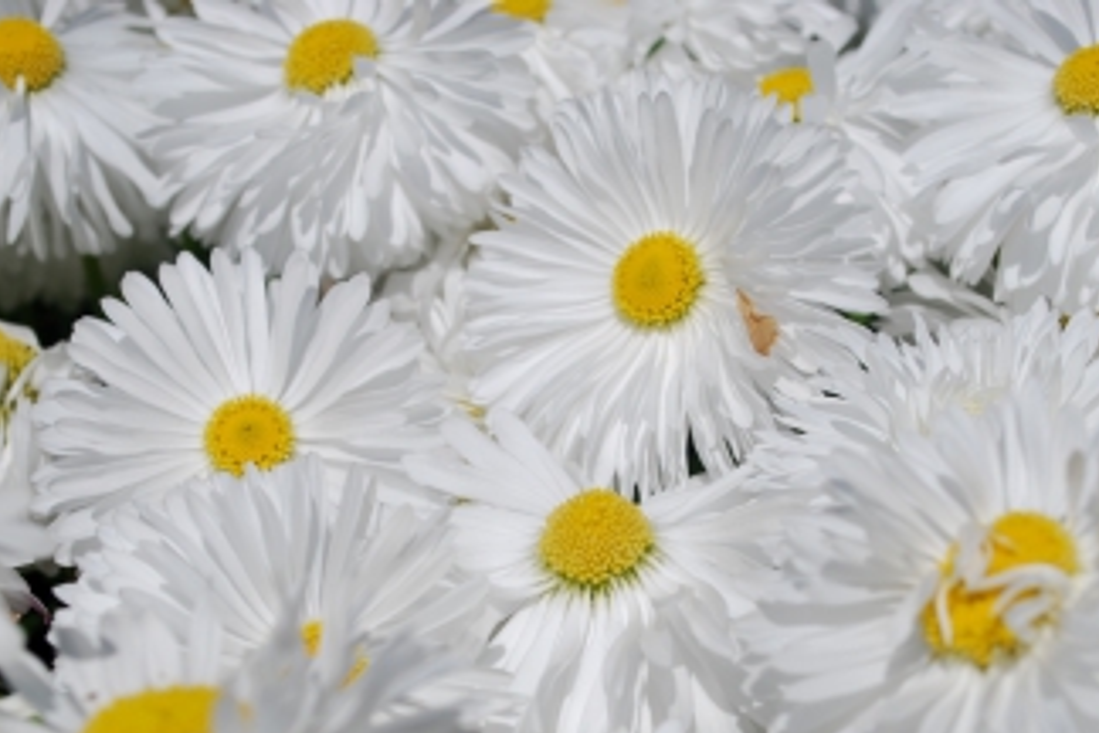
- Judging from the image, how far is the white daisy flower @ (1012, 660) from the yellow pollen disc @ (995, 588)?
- 10 mm
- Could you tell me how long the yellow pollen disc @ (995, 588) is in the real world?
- 22 mm
